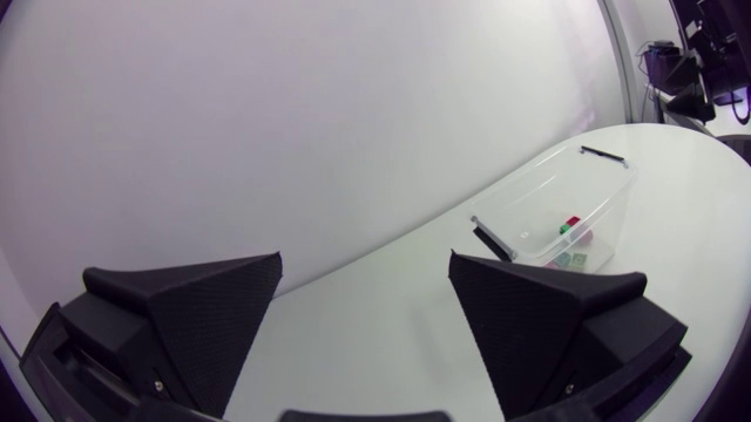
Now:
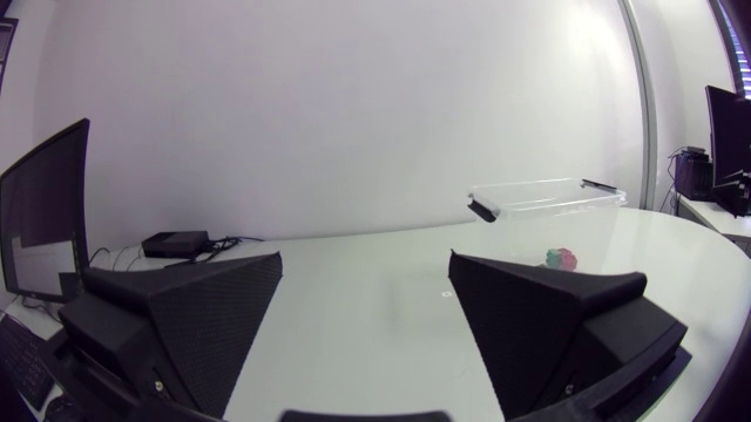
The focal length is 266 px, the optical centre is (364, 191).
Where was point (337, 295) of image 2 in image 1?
[371, 351]
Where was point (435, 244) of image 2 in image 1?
[438, 244]
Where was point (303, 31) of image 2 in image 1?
[212, 70]
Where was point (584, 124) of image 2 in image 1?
[550, 54]
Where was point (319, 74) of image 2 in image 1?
[250, 112]
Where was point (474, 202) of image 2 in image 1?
[479, 228]
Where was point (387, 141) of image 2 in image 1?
[352, 155]
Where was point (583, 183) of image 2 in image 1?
[583, 150]
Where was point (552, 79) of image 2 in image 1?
[504, 18]
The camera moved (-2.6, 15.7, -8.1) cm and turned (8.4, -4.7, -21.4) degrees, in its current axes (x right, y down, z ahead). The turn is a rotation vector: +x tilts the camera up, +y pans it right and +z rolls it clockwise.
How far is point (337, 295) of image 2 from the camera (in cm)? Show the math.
In image 1: (371, 351)
Lens distortion: too large to triangulate
Depth by eye ≈ 47.7 cm
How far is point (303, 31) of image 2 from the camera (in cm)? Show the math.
In image 1: (212, 70)
Lens distortion: too large to triangulate
Depth by eye ≈ 68.8 cm
